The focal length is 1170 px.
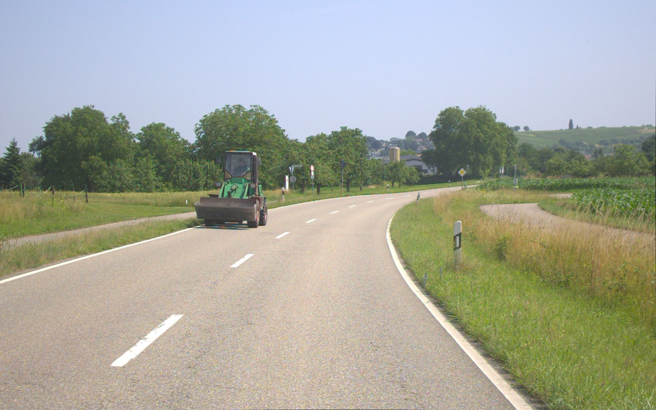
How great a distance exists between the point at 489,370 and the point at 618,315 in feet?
11.0

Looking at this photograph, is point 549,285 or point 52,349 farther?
point 549,285

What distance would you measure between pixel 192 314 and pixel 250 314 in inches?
28.3

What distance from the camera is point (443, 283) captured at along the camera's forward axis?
17.4m

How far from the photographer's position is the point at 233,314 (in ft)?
47.0

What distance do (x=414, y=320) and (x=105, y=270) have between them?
25.8 ft

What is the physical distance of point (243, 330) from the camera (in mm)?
12708

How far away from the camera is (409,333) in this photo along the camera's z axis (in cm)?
1279

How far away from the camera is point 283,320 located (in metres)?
13.6

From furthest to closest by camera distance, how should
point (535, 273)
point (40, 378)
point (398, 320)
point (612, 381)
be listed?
point (535, 273), point (398, 320), point (40, 378), point (612, 381)

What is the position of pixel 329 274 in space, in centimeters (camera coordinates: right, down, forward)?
(7, 130, 2082)

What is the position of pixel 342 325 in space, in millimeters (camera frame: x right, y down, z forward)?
(188, 1411, 13376)

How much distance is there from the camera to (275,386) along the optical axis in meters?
9.16

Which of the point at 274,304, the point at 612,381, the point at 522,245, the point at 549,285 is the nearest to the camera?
the point at 612,381

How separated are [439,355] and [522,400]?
2.42 meters

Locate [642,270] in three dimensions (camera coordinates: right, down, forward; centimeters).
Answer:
(373, 81, 1381)

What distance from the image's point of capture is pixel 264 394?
29.0 feet

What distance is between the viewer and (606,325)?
12117 mm

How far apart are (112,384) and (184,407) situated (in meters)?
1.09

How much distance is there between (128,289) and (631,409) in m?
10.8

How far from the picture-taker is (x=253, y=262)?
23.3 metres

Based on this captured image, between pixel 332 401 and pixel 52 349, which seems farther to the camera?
pixel 52 349

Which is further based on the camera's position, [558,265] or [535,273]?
[535,273]
